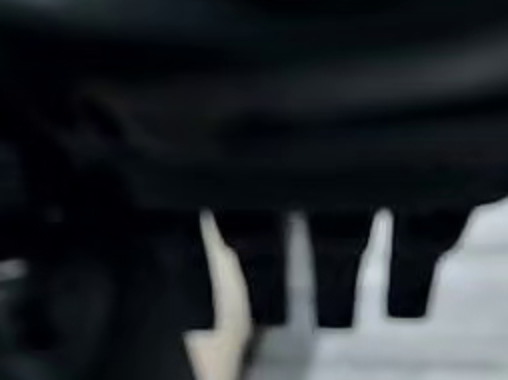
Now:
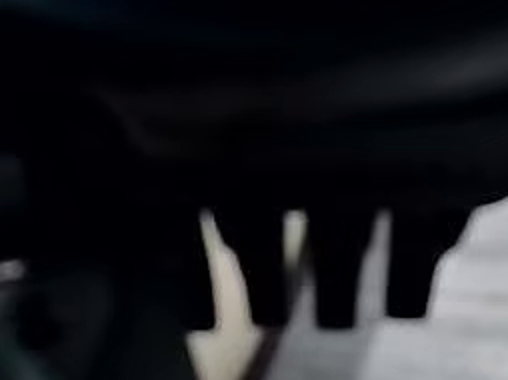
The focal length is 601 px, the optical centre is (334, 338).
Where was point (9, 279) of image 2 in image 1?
on the gripper
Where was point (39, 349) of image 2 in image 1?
on the gripper
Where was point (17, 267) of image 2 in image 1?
on the gripper
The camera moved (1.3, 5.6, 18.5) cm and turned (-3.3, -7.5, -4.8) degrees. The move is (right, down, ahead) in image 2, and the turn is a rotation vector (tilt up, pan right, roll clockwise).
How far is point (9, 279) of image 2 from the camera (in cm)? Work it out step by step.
Same point in image 1: it moves with the camera, so can't triangulate
Estimated depth ≈ 5.8 cm
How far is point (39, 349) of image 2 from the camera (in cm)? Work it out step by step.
Same point in image 1: it moves with the camera, so can't triangulate
Estimated depth ≈ 5.9 cm
